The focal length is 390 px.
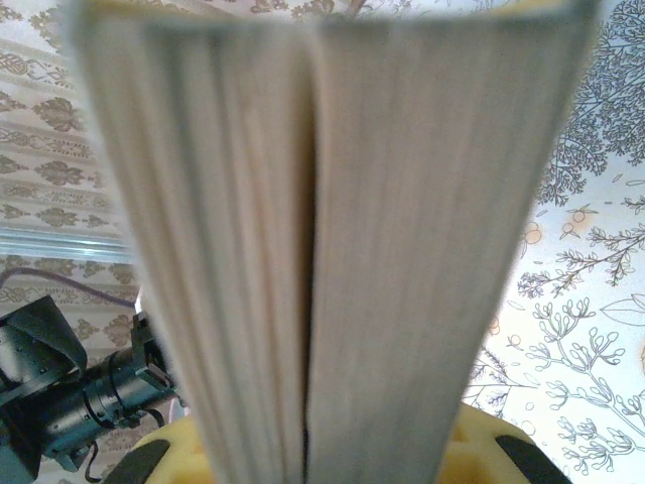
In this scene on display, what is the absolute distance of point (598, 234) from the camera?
0.228 metres

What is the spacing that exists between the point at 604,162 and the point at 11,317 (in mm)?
416

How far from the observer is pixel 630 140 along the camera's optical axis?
219mm

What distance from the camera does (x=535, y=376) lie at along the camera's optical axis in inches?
9.81

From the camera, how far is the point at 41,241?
79.5 centimetres

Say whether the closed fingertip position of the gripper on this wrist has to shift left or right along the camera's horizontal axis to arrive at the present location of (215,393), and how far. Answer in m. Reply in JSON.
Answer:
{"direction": "left", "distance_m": 0.017}

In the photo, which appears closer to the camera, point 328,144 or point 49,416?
point 328,144

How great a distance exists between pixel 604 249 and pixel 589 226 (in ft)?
0.053

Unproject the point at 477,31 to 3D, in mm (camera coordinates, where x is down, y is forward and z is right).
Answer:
(-24, 44, 17)

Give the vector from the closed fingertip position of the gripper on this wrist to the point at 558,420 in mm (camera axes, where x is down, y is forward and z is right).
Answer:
(73, 141, 140)

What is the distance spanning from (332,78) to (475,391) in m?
0.292

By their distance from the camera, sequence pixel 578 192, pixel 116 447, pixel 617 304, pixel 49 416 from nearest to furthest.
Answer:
pixel 617 304, pixel 578 192, pixel 49 416, pixel 116 447

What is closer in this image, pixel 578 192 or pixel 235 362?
pixel 235 362

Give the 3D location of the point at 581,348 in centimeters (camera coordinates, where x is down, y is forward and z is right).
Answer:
(6.3, 22.9, 15.0)

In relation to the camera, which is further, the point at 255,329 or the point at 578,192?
the point at 578,192

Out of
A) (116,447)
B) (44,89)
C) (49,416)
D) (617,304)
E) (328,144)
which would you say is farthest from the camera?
(116,447)

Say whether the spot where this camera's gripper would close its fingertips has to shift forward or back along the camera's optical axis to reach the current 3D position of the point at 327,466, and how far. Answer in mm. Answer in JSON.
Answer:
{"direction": "back", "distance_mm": 35}

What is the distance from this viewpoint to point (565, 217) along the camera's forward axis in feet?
0.801

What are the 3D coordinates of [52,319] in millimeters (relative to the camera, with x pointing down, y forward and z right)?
(62, 312, -218)

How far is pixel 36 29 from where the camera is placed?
0.461 m

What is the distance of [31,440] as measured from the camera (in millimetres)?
300

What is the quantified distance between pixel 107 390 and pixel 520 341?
1.020 ft

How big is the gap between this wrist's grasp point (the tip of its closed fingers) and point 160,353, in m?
0.262

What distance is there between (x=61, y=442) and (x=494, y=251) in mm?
378

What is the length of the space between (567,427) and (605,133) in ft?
0.574

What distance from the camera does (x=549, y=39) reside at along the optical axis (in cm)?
4.4

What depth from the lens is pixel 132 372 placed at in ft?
1.013
